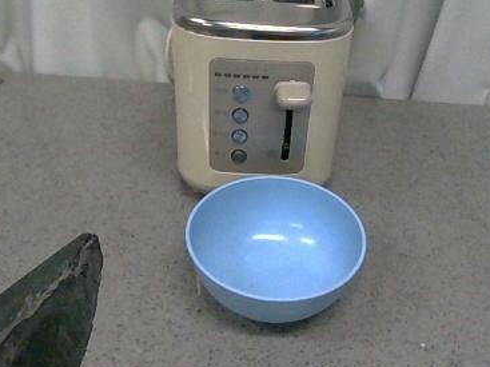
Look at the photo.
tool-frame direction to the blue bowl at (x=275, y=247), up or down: down
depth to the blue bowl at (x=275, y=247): 0.46 m
